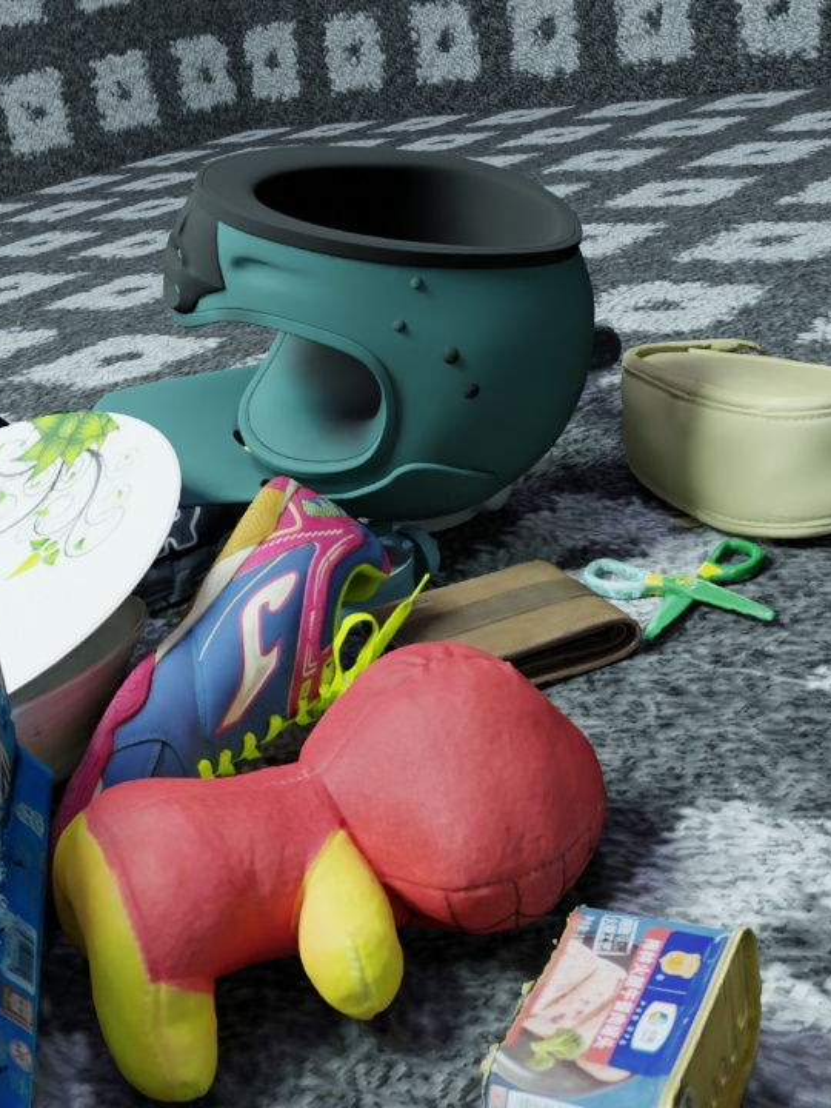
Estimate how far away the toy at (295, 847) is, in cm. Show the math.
Endpoints: (89, 986), (591, 745)
Real size: about 21.0 cm
Size in the image = sqrt((591 - 89)^2 + (986 - 745)^2) = 557 px
Focal length: about 1410 px
Distance from the camera = focal length * real size / size in the image = 1410 * 21.0 / 557 = 53.2 cm
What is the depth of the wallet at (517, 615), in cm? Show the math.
Endpoints: (421, 594), (636, 649)
Real size: about 11.5 cm
Size in the image = sqrt((636 - 421)^2 + (649 - 594)^2) = 222 px
Distance from the camera = focal length * real size / size in the image = 1410 * 11.5 / 222 = 73.0 cm
